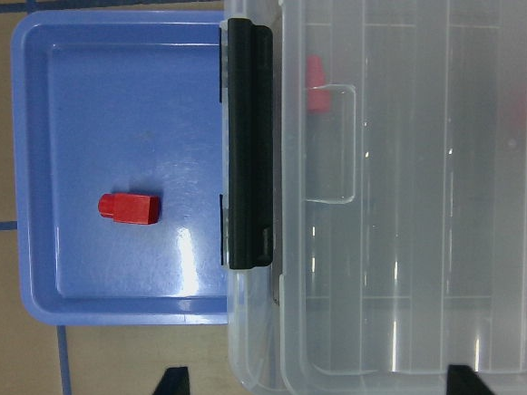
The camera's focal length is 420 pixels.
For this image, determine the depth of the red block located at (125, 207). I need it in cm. 45.2 cm.
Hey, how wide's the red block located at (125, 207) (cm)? 3.0 cm.
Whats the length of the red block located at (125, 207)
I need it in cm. 6.3 cm.
